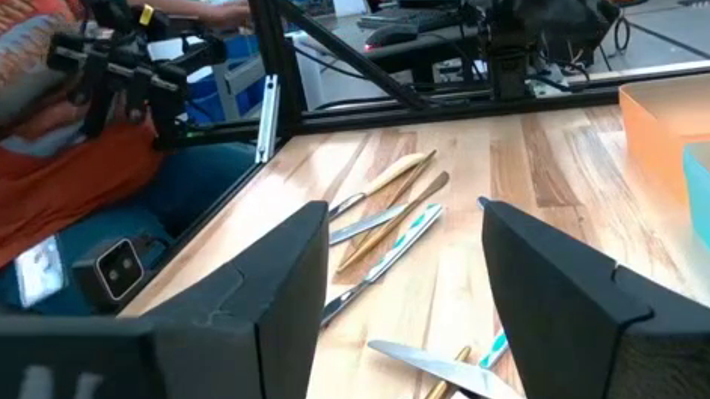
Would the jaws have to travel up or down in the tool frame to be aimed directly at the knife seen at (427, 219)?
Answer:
It's down.
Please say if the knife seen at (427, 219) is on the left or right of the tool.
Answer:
I'd say right.
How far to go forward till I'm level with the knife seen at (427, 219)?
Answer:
It's 0.297 m.
